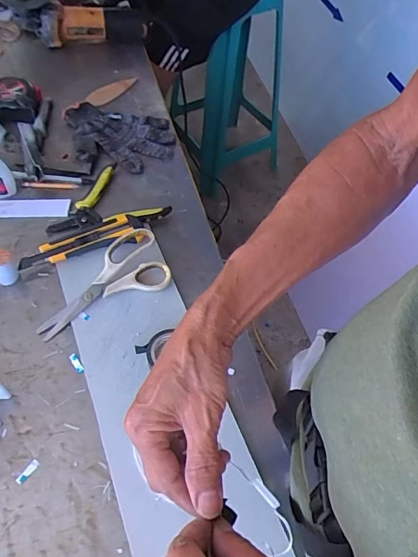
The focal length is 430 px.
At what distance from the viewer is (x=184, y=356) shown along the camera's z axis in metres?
0.297

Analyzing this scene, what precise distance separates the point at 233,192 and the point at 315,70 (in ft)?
1.927

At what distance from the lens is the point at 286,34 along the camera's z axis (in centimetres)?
147.2

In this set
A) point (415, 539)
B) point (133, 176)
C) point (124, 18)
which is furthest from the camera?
point (124, 18)

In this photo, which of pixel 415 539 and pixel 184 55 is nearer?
pixel 415 539

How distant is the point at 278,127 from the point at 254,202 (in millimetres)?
322

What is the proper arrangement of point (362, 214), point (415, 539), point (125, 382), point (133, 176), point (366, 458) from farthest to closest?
1. point (133, 176)
2. point (125, 382)
3. point (362, 214)
4. point (366, 458)
5. point (415, 539)

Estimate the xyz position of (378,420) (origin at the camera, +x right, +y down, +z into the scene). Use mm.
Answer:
(100, 84, 251)

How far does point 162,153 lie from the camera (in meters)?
0.707

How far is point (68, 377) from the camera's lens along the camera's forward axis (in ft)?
1.591

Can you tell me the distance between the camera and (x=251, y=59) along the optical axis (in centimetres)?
202.3

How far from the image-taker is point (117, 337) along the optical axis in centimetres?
51.2

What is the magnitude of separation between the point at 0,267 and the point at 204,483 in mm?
378

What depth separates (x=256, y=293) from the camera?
333 mm

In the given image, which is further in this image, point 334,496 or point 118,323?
point 118,323

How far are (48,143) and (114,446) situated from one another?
0.495 m

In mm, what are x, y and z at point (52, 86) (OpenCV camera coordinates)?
(-316, -388, 860)

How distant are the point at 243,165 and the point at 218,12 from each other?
2.095 feet

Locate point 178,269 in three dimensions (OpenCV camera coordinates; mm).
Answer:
(-41, -12, 580)

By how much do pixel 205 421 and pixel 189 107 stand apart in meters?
1.673

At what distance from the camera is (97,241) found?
1.886 ft

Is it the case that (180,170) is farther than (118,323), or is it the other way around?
(180,170)

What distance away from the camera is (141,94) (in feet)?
2.644
